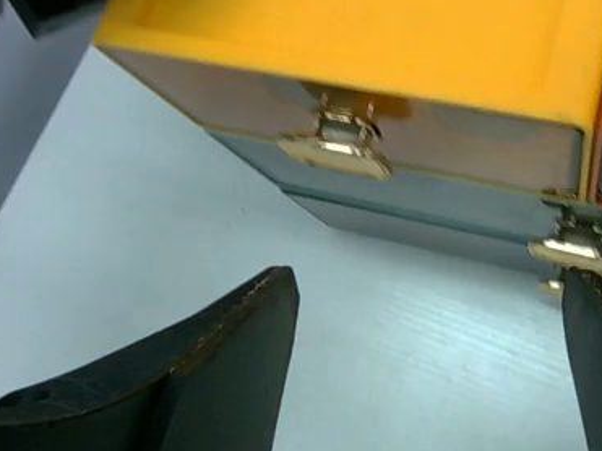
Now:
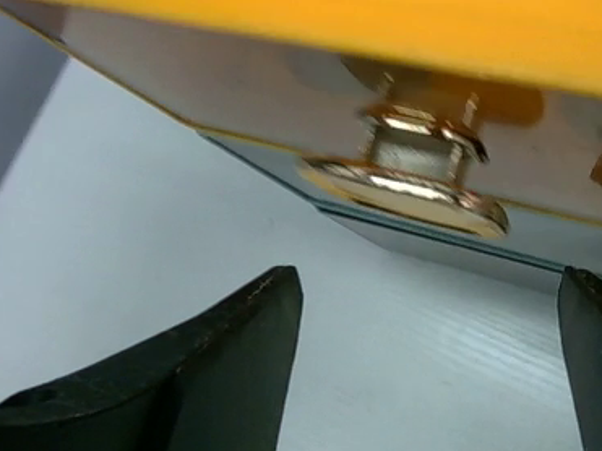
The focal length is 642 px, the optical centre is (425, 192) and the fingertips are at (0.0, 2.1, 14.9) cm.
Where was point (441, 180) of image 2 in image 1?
[351, 147]
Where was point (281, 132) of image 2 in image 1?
[258, 126]
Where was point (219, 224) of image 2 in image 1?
[200, 215]
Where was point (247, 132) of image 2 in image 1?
[241, 128]
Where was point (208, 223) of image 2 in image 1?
[190, 215]
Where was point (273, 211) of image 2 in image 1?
[244, 201]
